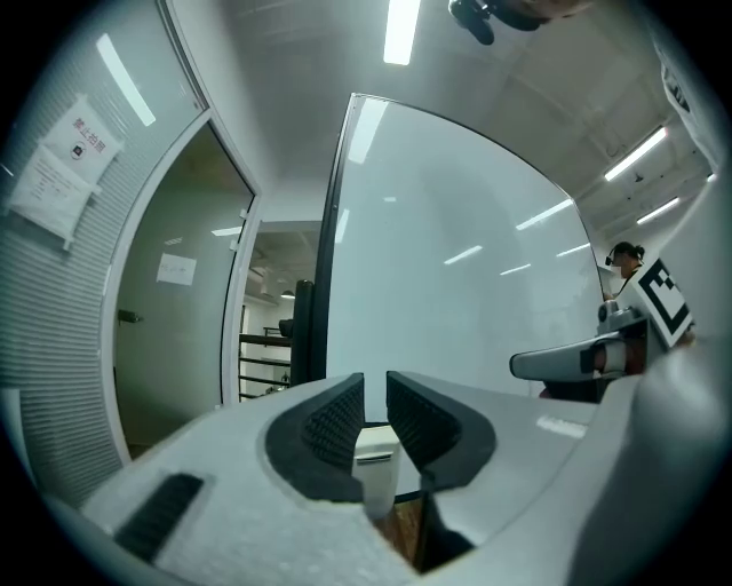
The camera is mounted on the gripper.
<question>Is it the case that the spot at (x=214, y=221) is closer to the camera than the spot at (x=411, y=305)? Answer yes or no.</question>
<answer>No</answer>
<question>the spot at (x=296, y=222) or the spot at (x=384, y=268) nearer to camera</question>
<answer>Looks like the spot at (x=384, y=268).</answer>
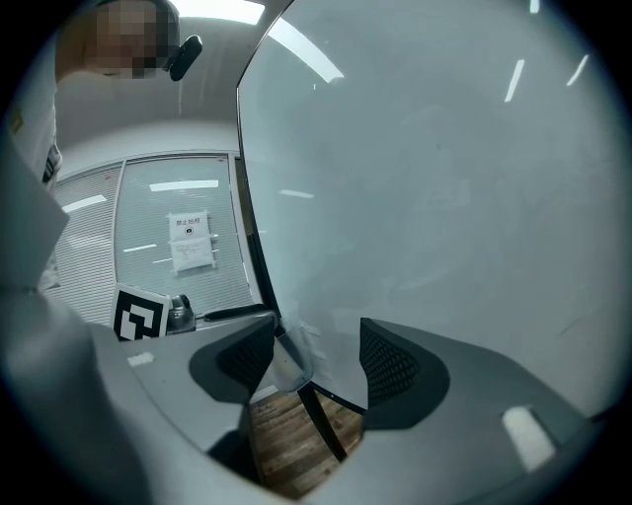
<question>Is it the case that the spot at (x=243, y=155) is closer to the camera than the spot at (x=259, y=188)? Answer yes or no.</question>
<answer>No</answer>
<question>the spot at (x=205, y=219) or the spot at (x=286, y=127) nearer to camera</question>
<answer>Looks like the spot at (x=286, y=127).</answer>
